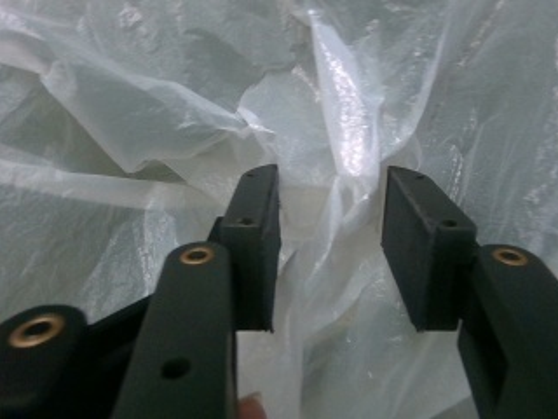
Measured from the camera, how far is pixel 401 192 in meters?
0.101

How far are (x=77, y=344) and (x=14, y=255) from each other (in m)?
0.150

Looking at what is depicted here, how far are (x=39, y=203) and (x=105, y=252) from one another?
0.037m

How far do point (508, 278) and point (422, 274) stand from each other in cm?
1.9

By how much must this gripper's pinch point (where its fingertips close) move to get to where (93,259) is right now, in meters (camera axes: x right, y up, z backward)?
(-0.101, -0.028, -0.078)

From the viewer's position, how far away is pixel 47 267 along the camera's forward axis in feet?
0.606

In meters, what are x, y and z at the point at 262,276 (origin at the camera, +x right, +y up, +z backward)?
(-0.003, -0.015, -0.085)

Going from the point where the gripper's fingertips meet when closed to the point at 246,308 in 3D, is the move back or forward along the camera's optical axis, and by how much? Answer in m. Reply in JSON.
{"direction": "back", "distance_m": 0.020}

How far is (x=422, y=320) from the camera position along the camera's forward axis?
8.6cm

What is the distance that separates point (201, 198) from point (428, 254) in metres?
0.117

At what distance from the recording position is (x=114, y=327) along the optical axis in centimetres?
7.4

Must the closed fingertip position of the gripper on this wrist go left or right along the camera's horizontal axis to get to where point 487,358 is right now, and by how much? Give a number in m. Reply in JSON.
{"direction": "right", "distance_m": 0.026}

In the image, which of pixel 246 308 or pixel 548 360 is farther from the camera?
pixel 246 308

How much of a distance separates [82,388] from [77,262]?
136 millimetres

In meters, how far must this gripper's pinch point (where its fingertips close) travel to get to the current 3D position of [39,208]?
0.145

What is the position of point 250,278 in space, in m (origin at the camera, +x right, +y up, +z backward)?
(-0.006, -0.015, -0.085)

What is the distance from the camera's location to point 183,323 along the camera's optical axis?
0.063 metres

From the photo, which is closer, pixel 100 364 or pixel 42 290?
pixel 100 364

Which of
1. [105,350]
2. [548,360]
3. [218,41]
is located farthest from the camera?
[218,41]

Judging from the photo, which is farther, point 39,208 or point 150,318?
point 39,208

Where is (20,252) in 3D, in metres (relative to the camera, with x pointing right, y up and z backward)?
(-0.119, -0.020, -0.184)

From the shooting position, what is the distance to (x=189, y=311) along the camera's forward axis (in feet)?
0.214

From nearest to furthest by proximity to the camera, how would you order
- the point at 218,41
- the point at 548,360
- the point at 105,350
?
the point at 548,360
the point at 105,350
the point at 218,41

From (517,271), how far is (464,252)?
0.036 ft

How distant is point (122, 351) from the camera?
0.074m

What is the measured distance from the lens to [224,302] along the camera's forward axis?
0.067 meters

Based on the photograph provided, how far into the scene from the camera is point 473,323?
0.077m
